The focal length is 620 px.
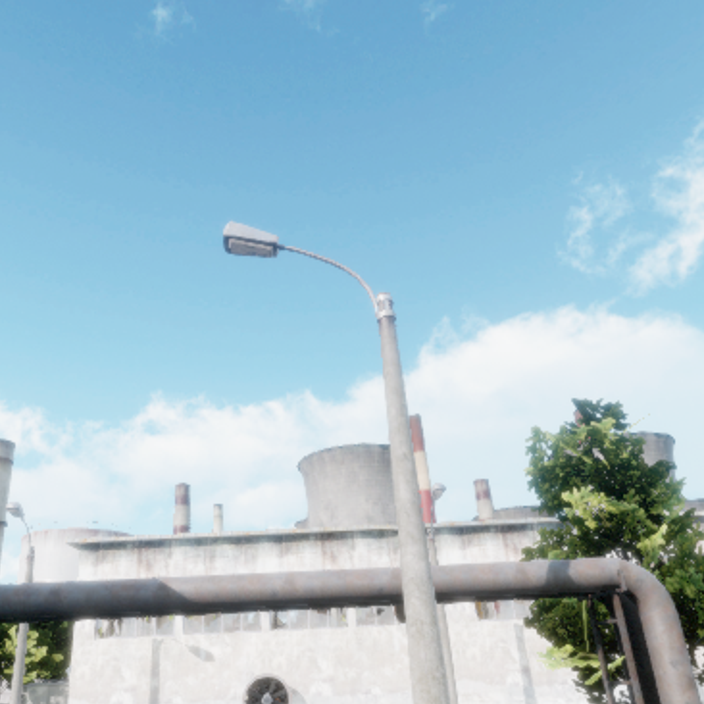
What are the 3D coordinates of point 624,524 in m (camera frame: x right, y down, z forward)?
(5.67, 3.83, 13.29)

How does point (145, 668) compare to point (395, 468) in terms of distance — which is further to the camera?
point (145, 668)

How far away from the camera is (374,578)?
1044cm

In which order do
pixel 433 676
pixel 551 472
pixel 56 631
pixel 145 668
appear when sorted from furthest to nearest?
pixel 56 631
pixel 145 668
pixel 551 472
pixel 433 676

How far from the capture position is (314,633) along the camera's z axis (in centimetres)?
2731

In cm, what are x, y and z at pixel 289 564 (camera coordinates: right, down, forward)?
(-312, 1068, 2871)

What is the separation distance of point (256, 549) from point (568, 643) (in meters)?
19.0

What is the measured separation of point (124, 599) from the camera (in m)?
9.80

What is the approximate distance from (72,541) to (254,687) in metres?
21.6

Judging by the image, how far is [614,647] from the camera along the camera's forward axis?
1263 centimetres

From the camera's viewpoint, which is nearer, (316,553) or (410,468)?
(410,468)

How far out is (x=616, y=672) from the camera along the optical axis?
12.3 meters

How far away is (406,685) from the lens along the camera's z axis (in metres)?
26.7

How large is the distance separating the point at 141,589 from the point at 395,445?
209 inches

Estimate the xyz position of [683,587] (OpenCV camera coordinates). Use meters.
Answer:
(6.54, 4.87, 12.51)

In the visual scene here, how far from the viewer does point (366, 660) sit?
26986mm

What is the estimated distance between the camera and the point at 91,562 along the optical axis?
27.7 m

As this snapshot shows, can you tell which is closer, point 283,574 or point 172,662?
point 283,574

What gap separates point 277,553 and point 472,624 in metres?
9.77

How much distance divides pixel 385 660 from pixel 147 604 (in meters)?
20.6

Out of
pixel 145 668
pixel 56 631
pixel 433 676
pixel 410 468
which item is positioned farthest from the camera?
pixel 56 631

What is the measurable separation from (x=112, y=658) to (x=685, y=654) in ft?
80.1

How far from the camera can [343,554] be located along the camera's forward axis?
29221 millimetres
